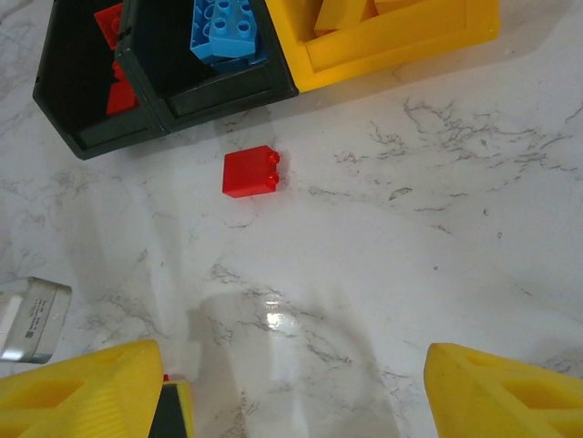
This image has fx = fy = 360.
To set a sponge in the opposite half of the image from the part of the yellow bin at (425, 27), should the robot put it in the right or left half?
Answer: Left.
Would cropping away the left half of this picture keep the part of the yellow bin at (425, 27) in view?
Answer: Yes.
